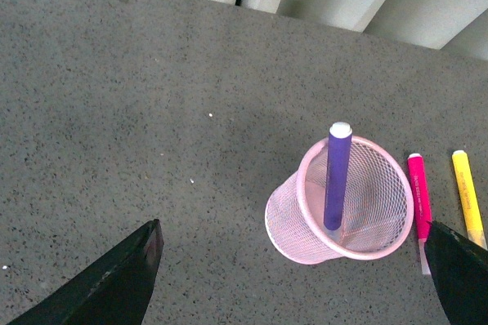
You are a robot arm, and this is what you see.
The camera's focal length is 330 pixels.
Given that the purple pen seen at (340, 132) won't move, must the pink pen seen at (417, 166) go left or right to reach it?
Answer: Left
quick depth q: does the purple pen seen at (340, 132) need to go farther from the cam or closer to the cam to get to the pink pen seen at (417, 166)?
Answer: Farther
